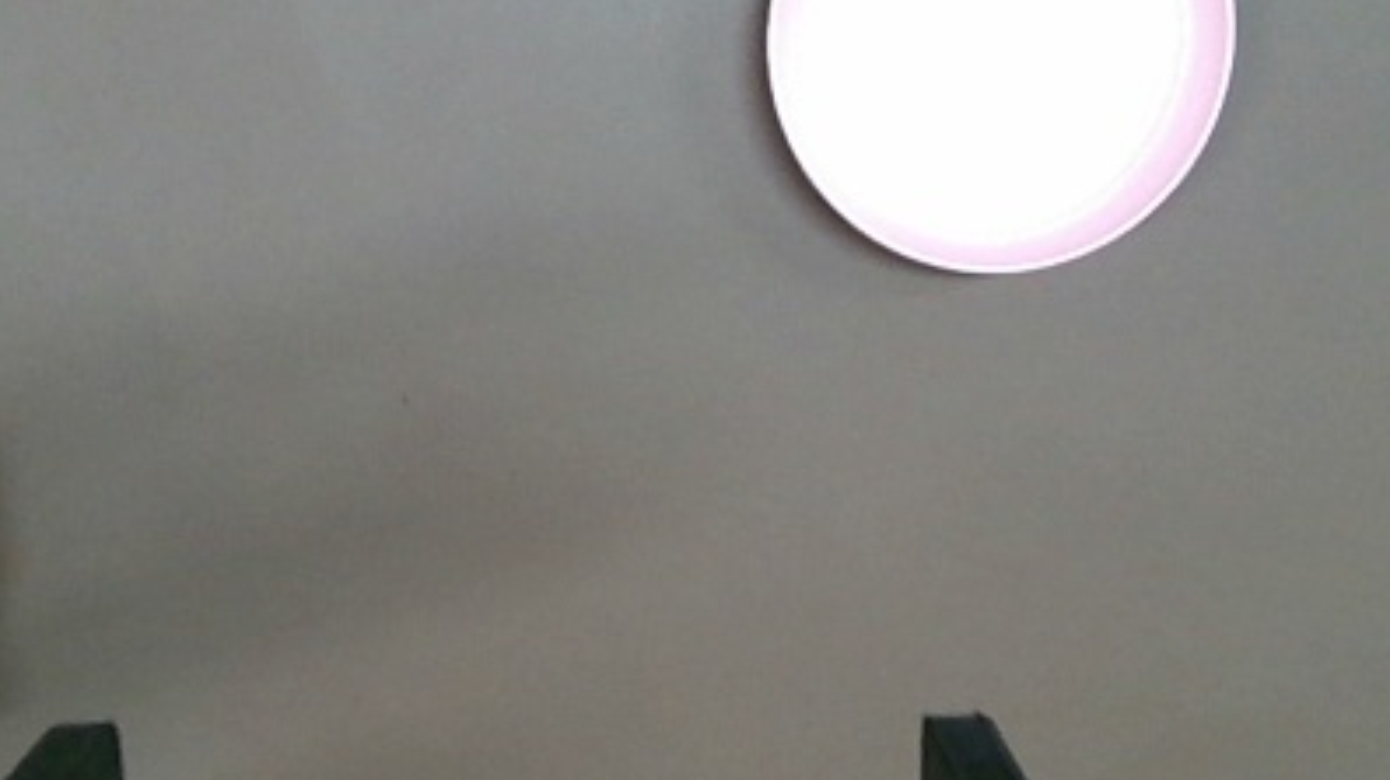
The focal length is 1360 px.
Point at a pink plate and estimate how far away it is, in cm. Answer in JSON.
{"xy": [1006, 1], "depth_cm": 58.1}
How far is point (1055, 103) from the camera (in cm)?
58.7
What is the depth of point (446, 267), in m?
0.596
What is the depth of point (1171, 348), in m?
0.609
